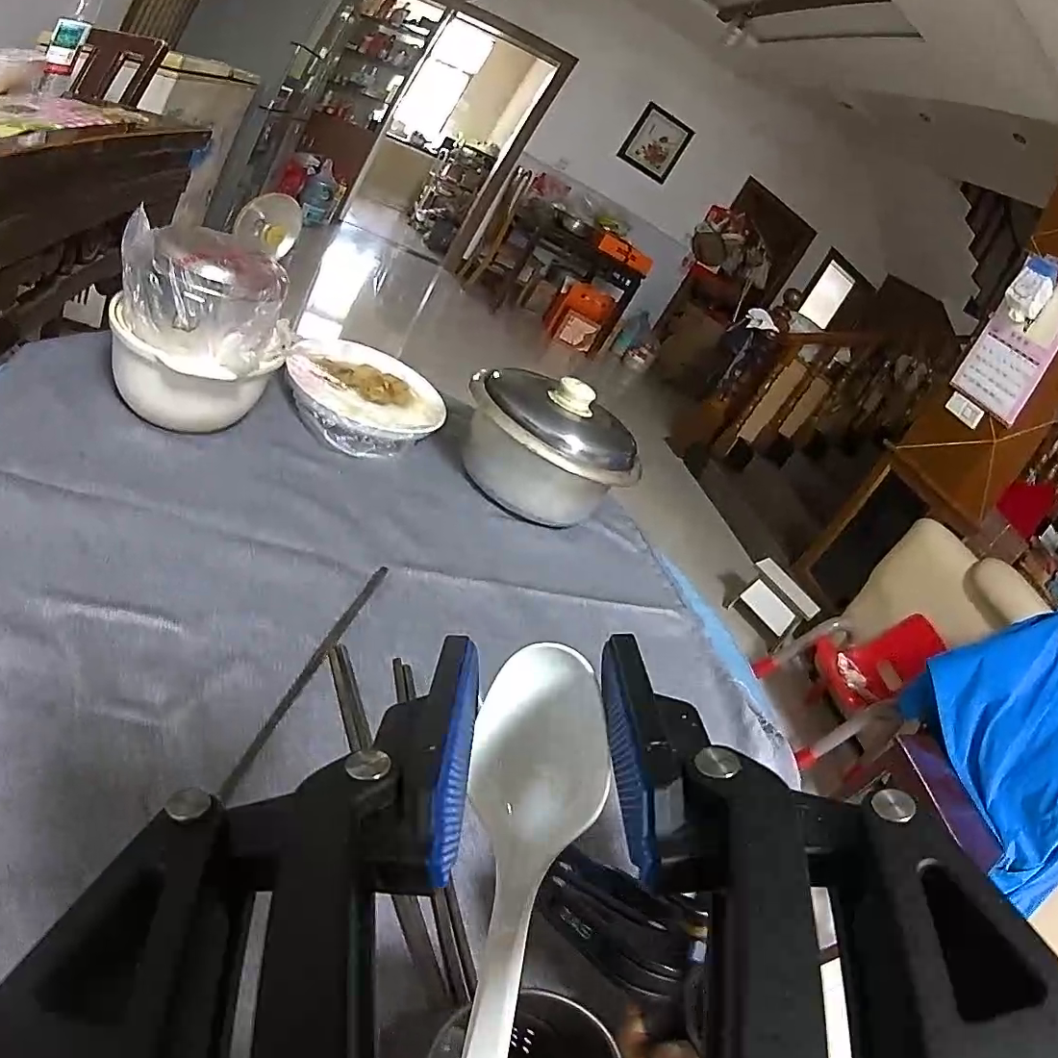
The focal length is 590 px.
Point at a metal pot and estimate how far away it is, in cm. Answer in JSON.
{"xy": [546, 451], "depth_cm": 59.1}
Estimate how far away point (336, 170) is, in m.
3.774
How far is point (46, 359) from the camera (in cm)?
40.8
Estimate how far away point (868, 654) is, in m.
1.634
